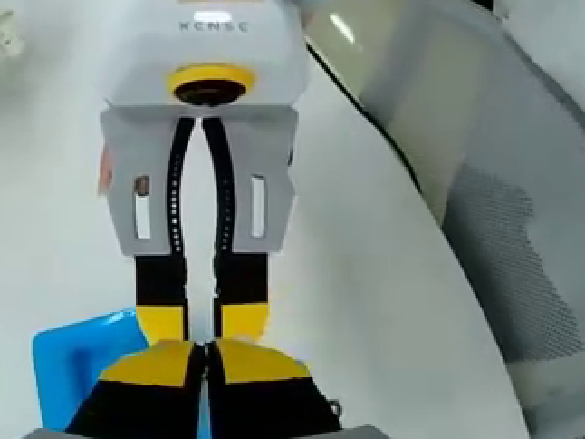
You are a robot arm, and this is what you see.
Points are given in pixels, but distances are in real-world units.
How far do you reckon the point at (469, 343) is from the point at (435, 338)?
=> ~0.035 meters.
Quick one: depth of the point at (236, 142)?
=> ~0.160 meters.
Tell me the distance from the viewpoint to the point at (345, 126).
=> ~0.421 meters.
